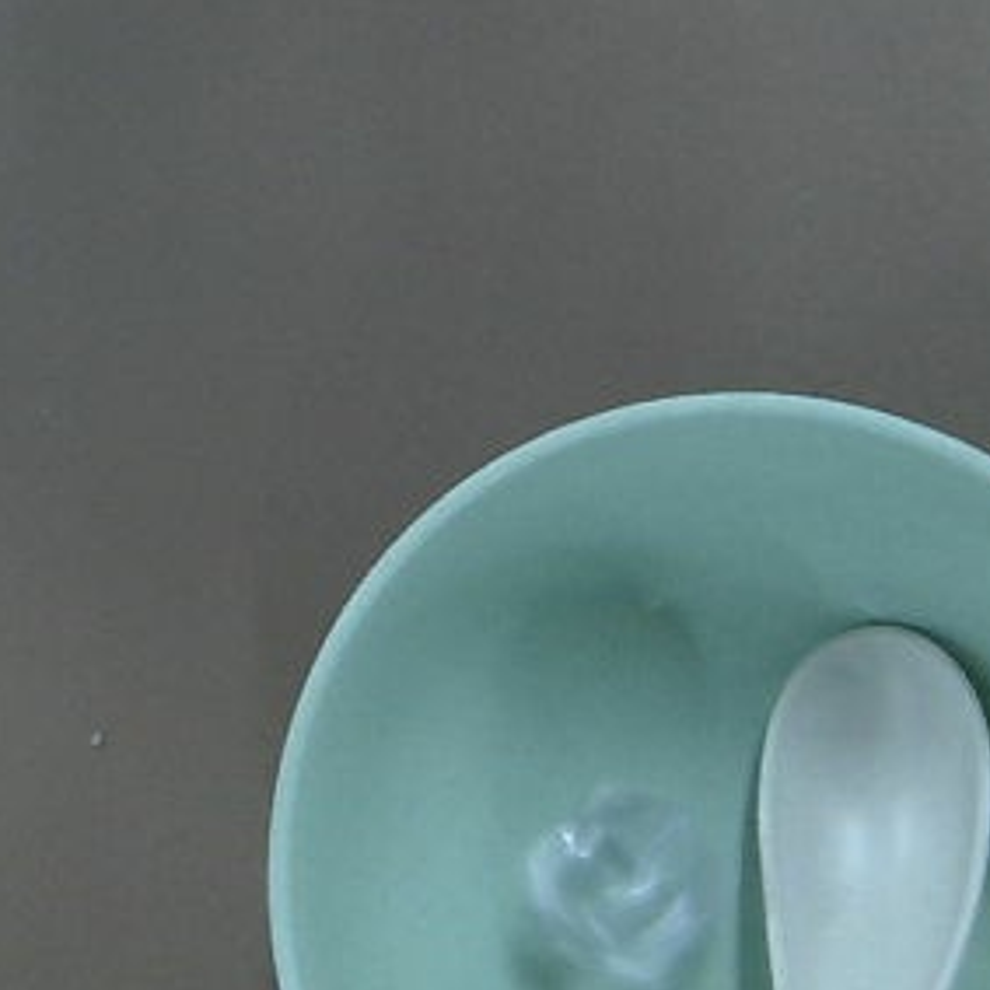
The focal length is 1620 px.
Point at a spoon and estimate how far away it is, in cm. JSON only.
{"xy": [865, 865], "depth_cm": 24.9}
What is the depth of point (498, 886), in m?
0.262
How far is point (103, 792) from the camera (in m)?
0.307
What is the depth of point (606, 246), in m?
0.299
